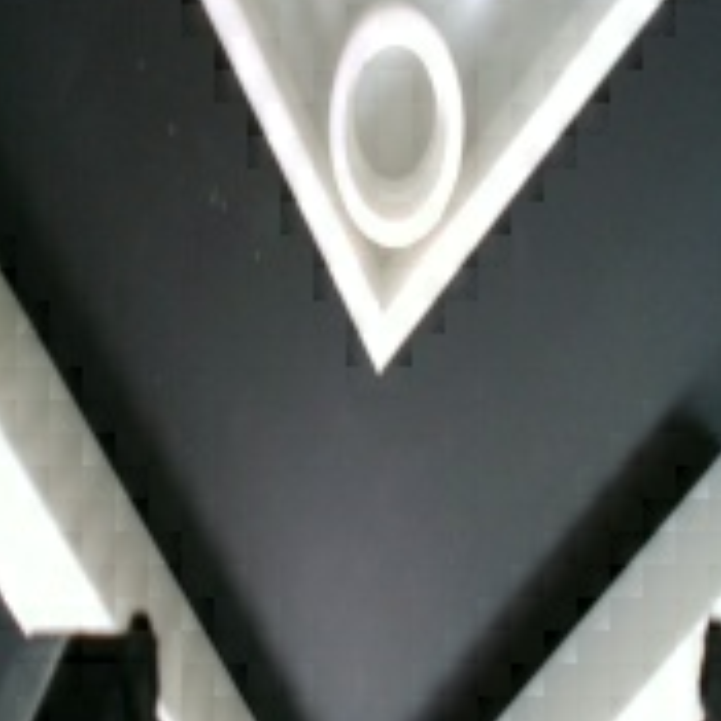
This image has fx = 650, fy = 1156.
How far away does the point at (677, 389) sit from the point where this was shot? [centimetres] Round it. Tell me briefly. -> Depth: 20 cm.
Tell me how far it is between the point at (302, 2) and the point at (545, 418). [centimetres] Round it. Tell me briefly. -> roughly 10 cm
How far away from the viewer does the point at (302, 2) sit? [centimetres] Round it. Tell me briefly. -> Roughly 18 cm.
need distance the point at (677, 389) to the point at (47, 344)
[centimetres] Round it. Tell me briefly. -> I get 19 cm.
